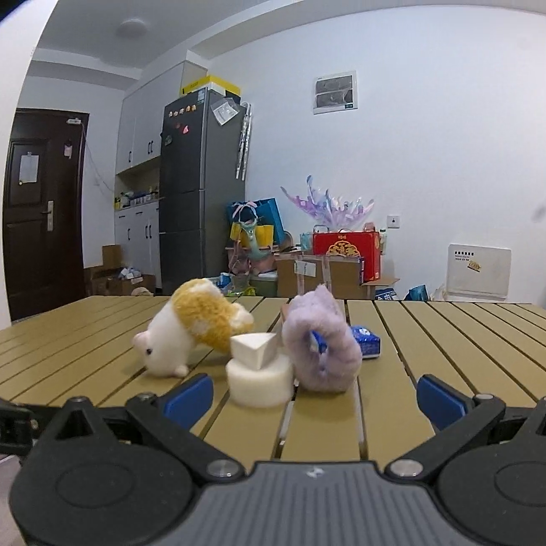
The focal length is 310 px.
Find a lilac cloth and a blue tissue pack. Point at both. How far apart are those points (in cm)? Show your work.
Lilac cloth: at (330, 372), depth ≈ 26.5 cm
Blue tissue pack: at (369, 342), depth ≈ 35.4 cm
Difference across the image ≈ 5.1 cm
Depth difference = 35.4 - 26.5 = 8.9 cm
Distance = sqrt(difference across the image^2 + depth difference^2) = sqrt(5.1^2 + 8.9^2) = 10.3 cm
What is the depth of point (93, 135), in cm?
245.5
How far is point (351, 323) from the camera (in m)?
0.51
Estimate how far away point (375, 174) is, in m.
2.04
